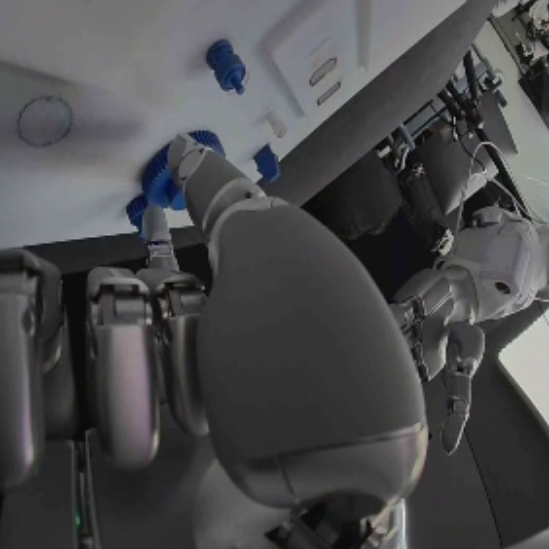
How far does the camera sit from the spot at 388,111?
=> 40.9 centimetres
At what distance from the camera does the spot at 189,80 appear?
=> 10.1 centimetres
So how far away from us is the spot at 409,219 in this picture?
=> 245.6 centimetres
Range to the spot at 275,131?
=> 17.9 centimetres
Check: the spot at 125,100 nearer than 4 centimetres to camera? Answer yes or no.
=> No
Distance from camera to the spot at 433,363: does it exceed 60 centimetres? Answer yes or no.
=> No
